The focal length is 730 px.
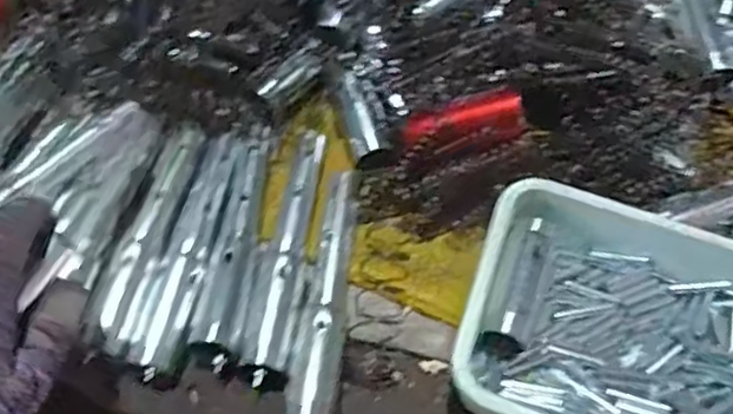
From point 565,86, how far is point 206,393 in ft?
0.82

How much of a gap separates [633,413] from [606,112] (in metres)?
0.16

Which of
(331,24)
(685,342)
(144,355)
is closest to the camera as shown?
(144,355)

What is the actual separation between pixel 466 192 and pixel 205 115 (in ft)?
0.53

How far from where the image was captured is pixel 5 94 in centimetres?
38.9

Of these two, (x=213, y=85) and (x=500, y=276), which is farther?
(x=213, y=85)

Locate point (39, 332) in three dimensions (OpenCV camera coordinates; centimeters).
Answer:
(-13.6, 5.2, 29.3)

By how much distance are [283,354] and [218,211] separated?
8.9 cm

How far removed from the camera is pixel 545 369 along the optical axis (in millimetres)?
367

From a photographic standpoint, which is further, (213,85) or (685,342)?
(213,85)

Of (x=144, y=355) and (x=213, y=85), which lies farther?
(x=213, y=85)

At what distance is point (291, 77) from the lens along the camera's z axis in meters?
0.43

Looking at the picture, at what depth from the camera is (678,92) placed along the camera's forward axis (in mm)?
428

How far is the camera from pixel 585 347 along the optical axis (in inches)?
14.80

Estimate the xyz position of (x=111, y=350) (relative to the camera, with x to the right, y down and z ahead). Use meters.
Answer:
(-0.123, 0.069, 0.342)

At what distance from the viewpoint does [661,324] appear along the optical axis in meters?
0.38

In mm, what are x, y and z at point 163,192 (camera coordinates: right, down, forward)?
(-112, -8, 393)

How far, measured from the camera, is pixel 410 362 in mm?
369

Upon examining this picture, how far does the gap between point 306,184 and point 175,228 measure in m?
0.07

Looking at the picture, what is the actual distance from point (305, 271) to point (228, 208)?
0.06 meters

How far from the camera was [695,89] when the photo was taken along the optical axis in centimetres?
43.1

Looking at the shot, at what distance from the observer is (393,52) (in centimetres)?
43.0

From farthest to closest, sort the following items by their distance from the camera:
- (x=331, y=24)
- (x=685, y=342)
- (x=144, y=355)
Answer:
(x=331, y=24)
(x=685, y=342)
(x=144, y=355)
